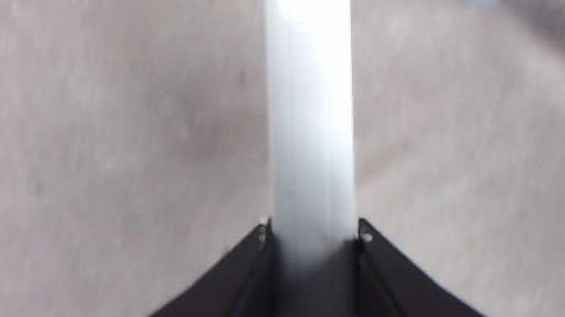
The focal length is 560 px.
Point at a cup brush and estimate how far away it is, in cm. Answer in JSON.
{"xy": [309, 75], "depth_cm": 11.5}
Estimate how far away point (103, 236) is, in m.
0.347
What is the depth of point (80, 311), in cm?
33.1
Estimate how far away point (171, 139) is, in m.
0.371
